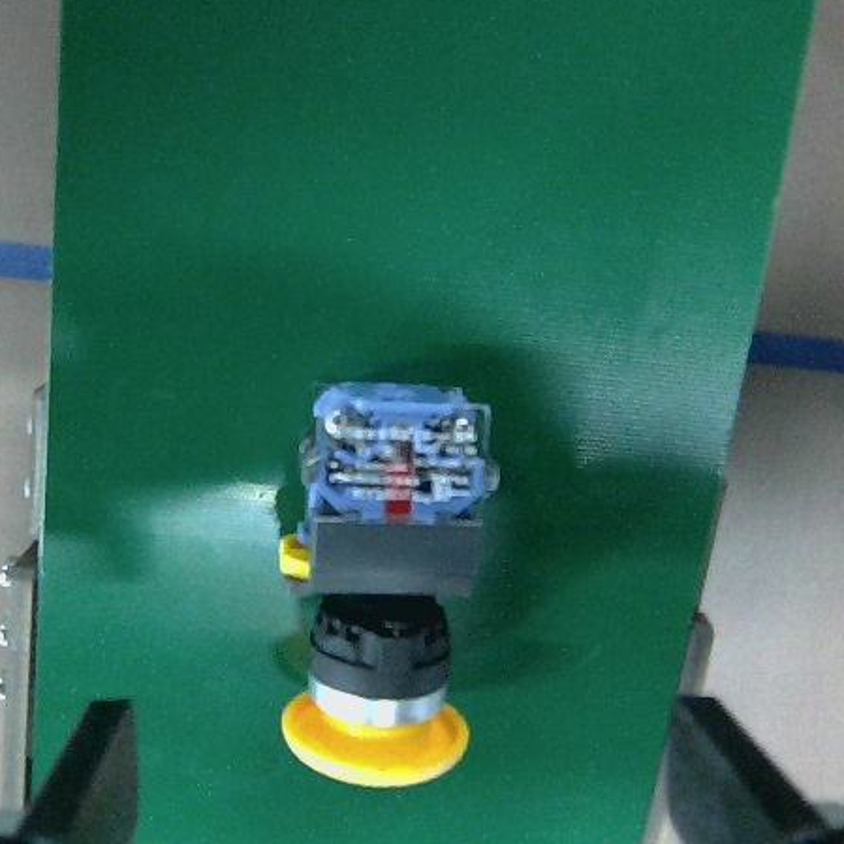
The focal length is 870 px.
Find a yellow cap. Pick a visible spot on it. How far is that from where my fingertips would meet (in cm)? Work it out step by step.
Where the fingertips would meet: pixel (404, 708), depth ≈ 16.0 cm
Yellow cap: pixel (356, 754), depth ≈ 17.3 cm
Forward = object depth − fingertip depth = 17.3 − 16.0 = 1.3 cm
Right of the fingertips ≈ -0.9 cm
Down from the fingertips ≈ 1.4 cm
Distance = √(forward² + right² + down²) = √(1.3² + (-0.9)² + 1.4²) = 2.1 cm
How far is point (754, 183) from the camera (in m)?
0.18
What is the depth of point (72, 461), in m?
0.18
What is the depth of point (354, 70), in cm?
17.3
